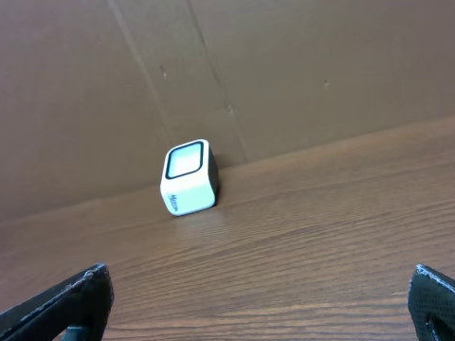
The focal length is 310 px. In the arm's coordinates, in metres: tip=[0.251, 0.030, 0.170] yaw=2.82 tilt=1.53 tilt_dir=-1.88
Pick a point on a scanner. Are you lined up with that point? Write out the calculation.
Scanner: at (189, 178)
Going straight down, the gripper lands: below the image
Error right in the image ≈ -0.169 m
Error up in the image ≈ 0.391 m
Image right, in the arm's axes = (cos(yaw), sin(yaw)) = (cos(2.82), sin(2.82)) = (-0.949, 0.316)
Image up, in the arm's axes = (-sin(yaw), cos(yaw)) = (-0.316, -0.949)
Move = error right * image right + error up * image up = -0.169 * (-0.949, 0.316) + 0.391 * (-0.316, -0.949) = (0.037, -0.424) m
Goal = tip + move = (0.251, 0.030) + (0.037, -0.424) = (0.288, -0.394) m
Distance to move = sqrt(0.037^2 + (-0.424)^2) = 0.426 m
Lined up (within 0.02 m)? 0.426 >= 0.02, so no
